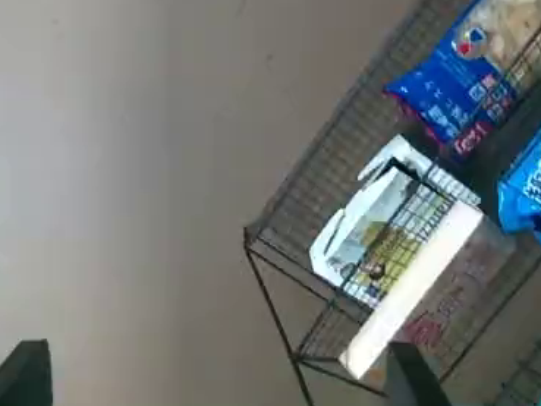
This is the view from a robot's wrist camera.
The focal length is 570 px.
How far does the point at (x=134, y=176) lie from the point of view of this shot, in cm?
60.4
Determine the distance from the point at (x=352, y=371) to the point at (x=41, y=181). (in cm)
37.9
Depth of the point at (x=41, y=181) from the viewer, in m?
0.603
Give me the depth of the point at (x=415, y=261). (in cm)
43.0
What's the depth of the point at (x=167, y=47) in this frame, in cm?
57.0
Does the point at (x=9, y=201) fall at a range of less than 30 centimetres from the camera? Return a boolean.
False
